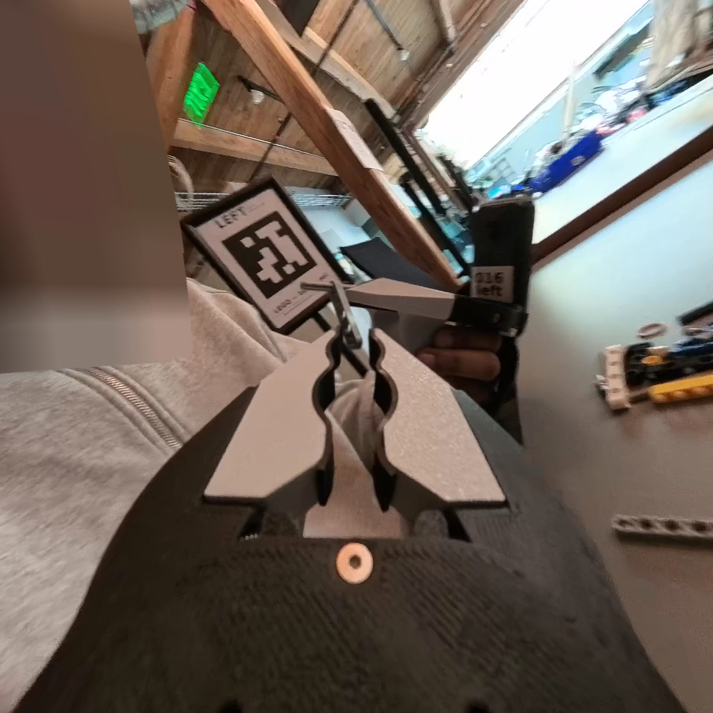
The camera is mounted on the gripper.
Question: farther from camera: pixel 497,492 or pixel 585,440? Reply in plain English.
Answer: Between pixel 497,492 and pixel 585,440, the more distant from the lens is pixel 585,440.

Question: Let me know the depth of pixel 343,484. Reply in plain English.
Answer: In camera coordinates, pixel 343,484 has a depth of 23.3 cm.

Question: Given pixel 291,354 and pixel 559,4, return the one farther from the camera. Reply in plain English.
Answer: Looking at pixel 291,354 and pixel 559,4, the one further back is pixel 559,4.

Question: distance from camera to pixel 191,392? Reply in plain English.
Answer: The z-distance from the camera to pixel 191,392 is 24.4 cm.

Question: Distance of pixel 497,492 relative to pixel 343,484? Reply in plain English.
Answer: The segment joining pixel 343,484 and pixel 497,492 has a length of 18.6 cm.

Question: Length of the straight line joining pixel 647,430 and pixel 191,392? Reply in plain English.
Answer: A straight line from pixel 647,430 to pixel 191,392 would be 30.5 cm long.

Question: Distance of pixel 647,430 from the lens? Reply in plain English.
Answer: Judging by eye, pixel 647,430 is 16.5 cm from the camera.

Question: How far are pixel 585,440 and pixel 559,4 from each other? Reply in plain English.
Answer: A straight line from pixel 585,440 to pixel 559,4 would be 658.7 cm long.

